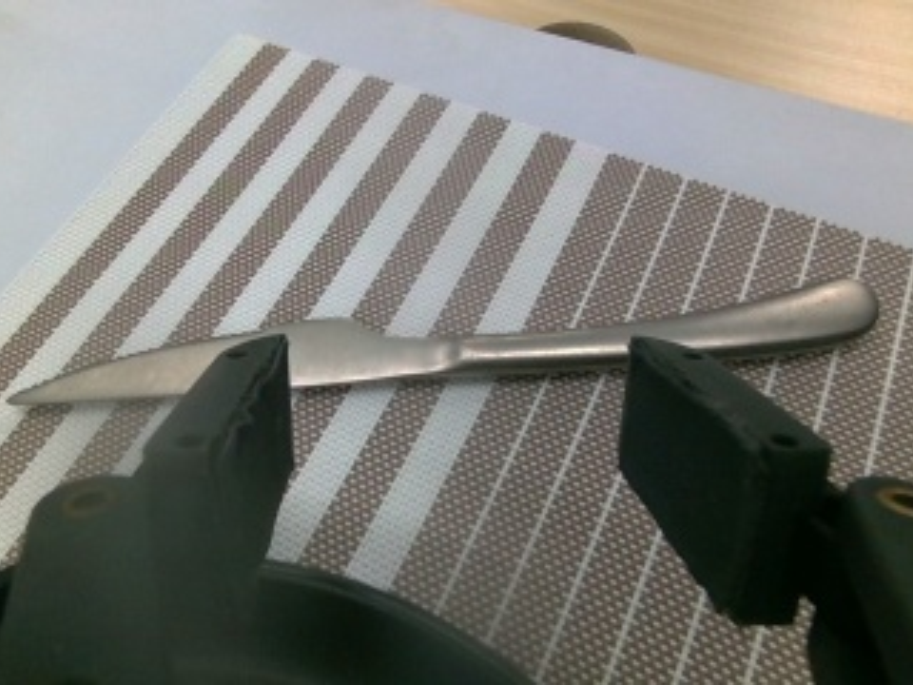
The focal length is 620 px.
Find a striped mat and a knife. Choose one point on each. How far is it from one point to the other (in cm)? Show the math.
Striped mat: pixel (597, 472), depth ≈ 15.2 cm
Knife: pixel (472, 346), depth ≈ 16.7 cm
Gap in the image plane ≈ 4.2 cm
Depth gap = 16.7 - 15.2 = 1.5 cm
Distance = sqrt(gap in the image plane^2 + depth gap^2) = sqrt(4.2^2 + 1.5^2) = 4.5 cm
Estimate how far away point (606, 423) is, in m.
0.157
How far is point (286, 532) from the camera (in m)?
0.152
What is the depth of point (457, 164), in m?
0.200
